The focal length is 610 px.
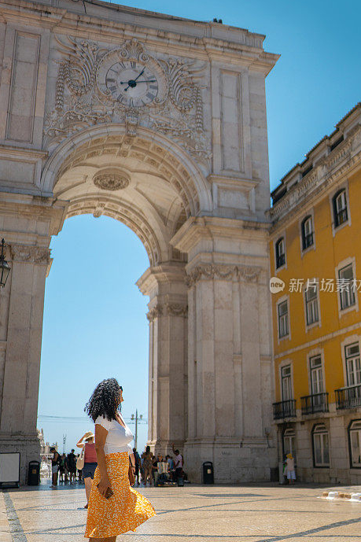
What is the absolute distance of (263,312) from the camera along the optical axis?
26276mm

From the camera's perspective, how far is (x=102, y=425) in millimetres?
5407

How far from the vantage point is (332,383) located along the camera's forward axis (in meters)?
21.0

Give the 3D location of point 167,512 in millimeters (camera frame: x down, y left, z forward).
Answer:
(4467, 247, 11161)

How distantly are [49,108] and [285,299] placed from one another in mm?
12799

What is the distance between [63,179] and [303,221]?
13443 millimetres

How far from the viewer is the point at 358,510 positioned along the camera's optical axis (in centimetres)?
1117

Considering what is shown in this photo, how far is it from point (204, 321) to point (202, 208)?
16.6ft

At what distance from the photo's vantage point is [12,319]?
22654 mm

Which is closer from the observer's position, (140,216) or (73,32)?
(73,32)

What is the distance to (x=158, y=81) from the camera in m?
28.0

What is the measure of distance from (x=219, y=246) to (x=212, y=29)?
11049 millimetres

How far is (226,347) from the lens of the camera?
25.2 m

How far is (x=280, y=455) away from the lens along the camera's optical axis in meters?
24.7

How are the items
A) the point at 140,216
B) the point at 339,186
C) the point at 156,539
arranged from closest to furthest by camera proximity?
the point at 156,539, the point at 339,186, the point at 140,216

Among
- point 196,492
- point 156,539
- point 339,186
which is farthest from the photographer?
point 339,186

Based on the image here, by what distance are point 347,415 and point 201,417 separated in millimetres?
6578

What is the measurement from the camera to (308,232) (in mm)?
24077

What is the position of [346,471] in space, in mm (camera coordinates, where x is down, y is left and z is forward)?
(6488, -5369, 19517)

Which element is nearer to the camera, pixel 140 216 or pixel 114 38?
pixel 114 38

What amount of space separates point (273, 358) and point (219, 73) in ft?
44.7

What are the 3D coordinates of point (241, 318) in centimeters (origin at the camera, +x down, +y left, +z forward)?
(204, -261, 2582)

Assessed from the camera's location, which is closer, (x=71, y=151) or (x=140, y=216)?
(x=71, y=151)
